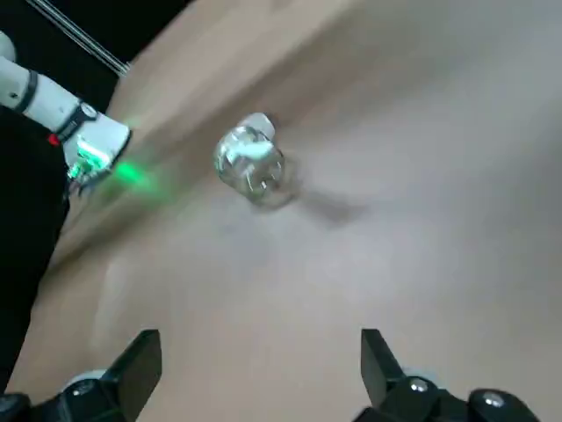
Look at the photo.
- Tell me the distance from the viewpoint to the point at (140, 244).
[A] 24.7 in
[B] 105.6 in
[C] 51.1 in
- A
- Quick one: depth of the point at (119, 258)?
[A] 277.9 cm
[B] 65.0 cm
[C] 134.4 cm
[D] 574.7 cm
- B
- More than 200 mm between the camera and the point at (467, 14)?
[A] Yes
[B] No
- A
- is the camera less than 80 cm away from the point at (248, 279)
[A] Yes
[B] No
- A
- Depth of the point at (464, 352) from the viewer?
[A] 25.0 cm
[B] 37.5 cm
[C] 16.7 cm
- A
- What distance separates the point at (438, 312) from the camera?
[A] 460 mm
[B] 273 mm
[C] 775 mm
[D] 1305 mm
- B
